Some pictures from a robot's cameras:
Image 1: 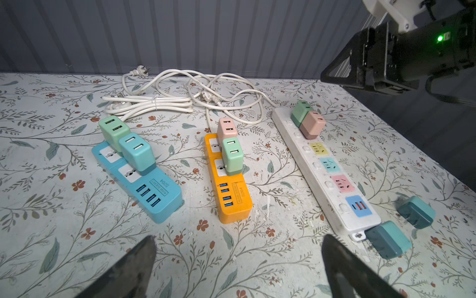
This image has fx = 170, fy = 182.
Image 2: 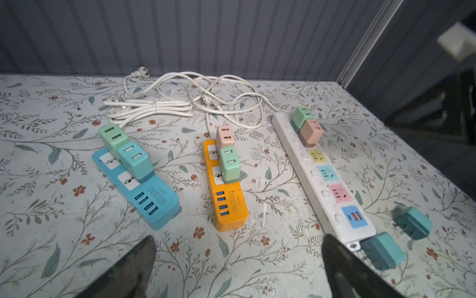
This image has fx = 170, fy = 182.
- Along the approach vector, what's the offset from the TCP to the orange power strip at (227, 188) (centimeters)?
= 15.9
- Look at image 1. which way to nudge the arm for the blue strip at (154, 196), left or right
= left
